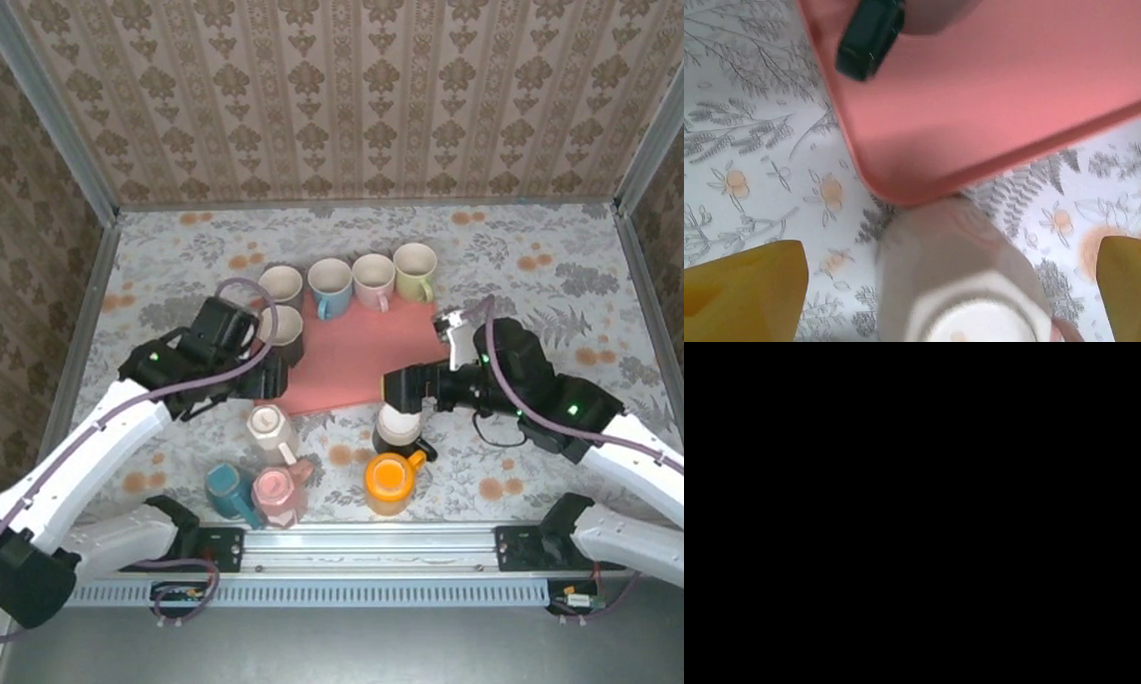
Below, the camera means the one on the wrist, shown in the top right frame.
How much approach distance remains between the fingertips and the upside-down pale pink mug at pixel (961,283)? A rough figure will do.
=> The upside-down pale pink mug at pixel (961,283) is 3 cm ahead.
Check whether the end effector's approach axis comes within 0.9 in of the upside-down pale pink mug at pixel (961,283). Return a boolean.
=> false
